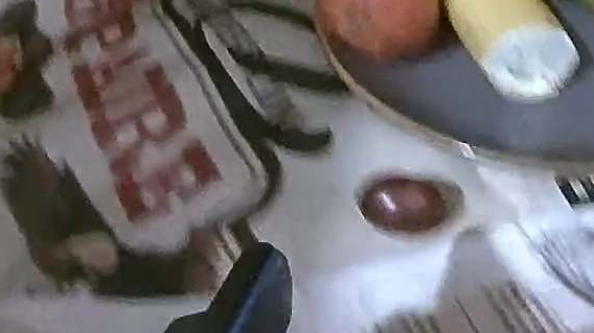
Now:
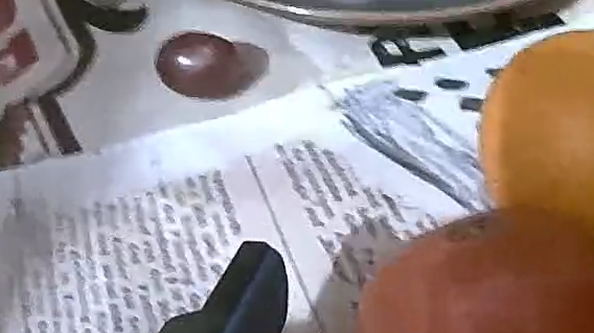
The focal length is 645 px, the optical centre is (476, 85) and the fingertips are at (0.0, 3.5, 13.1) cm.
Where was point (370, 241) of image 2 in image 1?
out of view
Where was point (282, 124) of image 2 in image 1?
[486, 266]
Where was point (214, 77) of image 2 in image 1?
[421, 219]
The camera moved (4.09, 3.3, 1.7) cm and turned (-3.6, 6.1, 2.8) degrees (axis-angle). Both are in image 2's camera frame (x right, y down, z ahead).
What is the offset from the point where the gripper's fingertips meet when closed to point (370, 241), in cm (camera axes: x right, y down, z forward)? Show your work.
In image 1: out of view, so can't triangulate
Depth by eye ≈ 15.4 cm
Right of the camera = (x - centre x) * depth / focal length = (370 - 476) * 15.4 / 645 = -2.5 cm
Down from the camera = (y - centre y) * depth / focal length = (241 - 85) * 15.4 / 645 = 3.7 cm
From the fingertips = (right, down, depth) - fingertips = (-2.5, 3.7, 15.4) - (0.0, 3.5, 13.1) = (-2.5, 0.2, 2.3) cm
Would closing now pinch that exact spot? no
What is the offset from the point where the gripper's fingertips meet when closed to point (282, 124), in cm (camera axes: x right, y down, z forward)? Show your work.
In image 1: (486, 266)
Lens distortion: small
With the camera's turn undone = (486, 266) rotated by (3.6, -6.1, -2.8) degrees = (425, 224)
Disparity in x = 425 - 282 = 143 px
Pixels from centre = 425 - 476 = -51 px
Depth = (focal length * move right - pixels from centre * move ahead) / disparity = (645 * 4.09 - (-51) * 1.7) / 143 = (2638.05 - (-86.7)) / 143 = 2724.75 / 143 = 19.1 cm
Right of the camera ≈ -5.9 cm
Down from the camera ≈ 1.2 cm
From the fingertips = (right, down, depth) - fingertips = (-5.9, 1.2, 19.1) - (0.0, 3.5, 13.1) = (-5.9, -2.3, 6.0) cm
Would closing now pinch that exact spot? no
